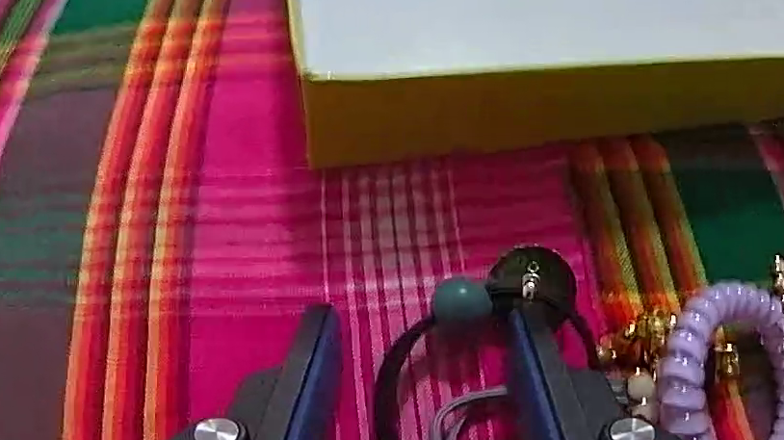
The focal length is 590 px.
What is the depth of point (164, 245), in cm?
13.4
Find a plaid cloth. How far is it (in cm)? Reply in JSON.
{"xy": [86, 221], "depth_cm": 13.5}
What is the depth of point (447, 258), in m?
0.14
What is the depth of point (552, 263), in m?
0.13
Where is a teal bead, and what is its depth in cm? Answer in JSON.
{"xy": [460, 299], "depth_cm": 12.3}
